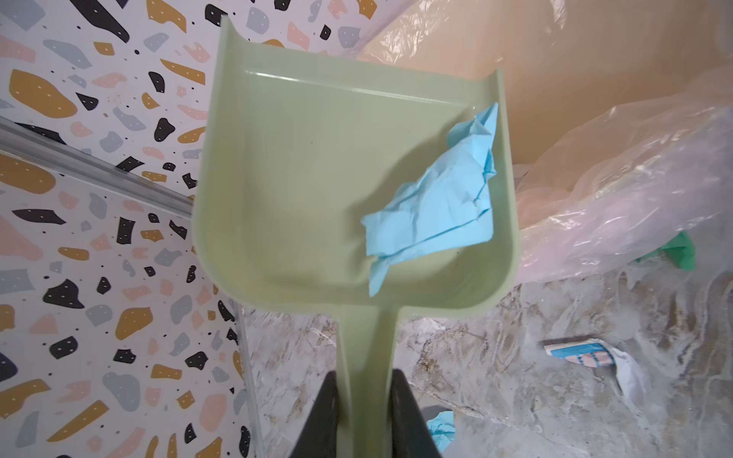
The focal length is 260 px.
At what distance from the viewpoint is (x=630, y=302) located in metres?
0.322

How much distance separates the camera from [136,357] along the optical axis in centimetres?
41.4

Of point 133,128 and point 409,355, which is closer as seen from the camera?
point 409,355

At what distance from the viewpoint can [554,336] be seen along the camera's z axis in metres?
0.342

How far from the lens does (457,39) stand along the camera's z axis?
244 mm

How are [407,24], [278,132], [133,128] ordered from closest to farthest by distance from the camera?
[278,132] → [407,24] → [133,128]

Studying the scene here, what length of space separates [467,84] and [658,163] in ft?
0.333

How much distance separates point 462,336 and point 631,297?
0.209 meters

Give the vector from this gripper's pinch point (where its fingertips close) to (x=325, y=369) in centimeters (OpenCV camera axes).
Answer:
(-6.3, 15.9, 35.7)

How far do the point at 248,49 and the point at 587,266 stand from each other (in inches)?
9.29

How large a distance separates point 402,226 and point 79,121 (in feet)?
1.848

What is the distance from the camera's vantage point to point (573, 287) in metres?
0.346

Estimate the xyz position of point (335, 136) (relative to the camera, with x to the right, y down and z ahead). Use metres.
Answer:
(-0.013, -0.046, 0.122)

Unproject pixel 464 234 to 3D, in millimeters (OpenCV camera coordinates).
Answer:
(47, -3, 118)

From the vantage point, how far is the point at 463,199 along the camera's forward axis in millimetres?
121

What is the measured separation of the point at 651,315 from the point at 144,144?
79.9 cm

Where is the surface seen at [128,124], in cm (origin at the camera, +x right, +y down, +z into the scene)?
(-38.8, -18.2, 42.9)

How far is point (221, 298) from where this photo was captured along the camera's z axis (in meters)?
0.604

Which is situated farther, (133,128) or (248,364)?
(248,364)

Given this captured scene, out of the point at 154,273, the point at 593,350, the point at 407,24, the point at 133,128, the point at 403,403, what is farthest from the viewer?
the point at 154,273

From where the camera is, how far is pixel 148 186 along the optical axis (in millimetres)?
522

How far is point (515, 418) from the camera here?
33.8 centimetres

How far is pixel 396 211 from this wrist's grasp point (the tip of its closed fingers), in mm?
68

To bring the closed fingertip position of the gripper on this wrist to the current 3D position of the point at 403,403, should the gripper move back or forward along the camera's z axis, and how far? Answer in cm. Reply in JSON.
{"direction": "back", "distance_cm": 2.6}

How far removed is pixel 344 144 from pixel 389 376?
0.307 feet

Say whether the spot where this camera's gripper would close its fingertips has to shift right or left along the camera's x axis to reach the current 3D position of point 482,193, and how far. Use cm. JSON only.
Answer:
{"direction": "right", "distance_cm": 5.8}

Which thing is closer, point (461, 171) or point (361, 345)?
point (361, 345)
